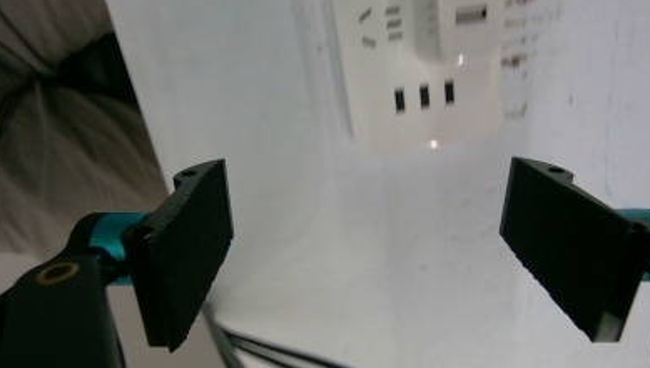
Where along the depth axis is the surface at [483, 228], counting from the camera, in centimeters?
About 26.0 centimeters

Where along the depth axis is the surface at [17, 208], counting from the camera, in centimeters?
About 36.5 centimeters

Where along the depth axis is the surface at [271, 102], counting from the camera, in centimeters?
About 23.4 centimeters

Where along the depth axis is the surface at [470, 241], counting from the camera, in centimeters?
About 26.4 centimeters

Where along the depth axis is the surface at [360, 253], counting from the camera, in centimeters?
About 26.8 centimeters

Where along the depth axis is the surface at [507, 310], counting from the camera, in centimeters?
About 28.3 centimeters

